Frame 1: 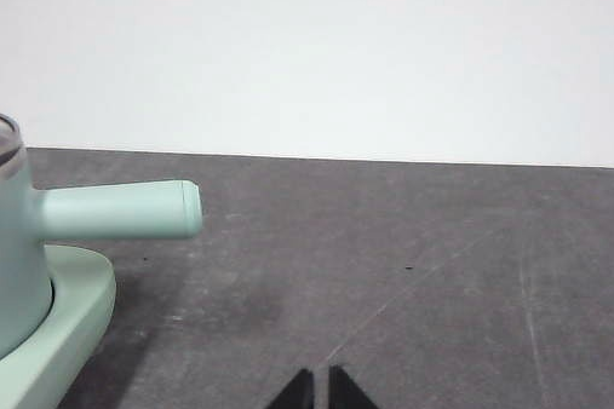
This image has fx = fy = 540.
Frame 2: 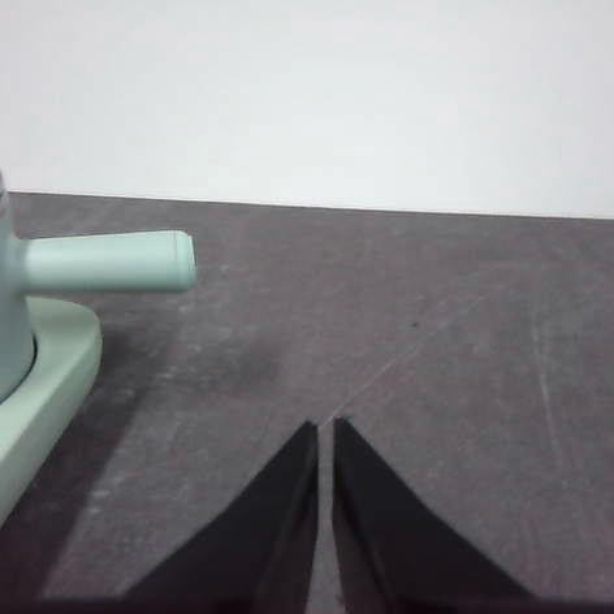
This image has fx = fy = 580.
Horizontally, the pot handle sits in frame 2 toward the left.
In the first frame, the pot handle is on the left.
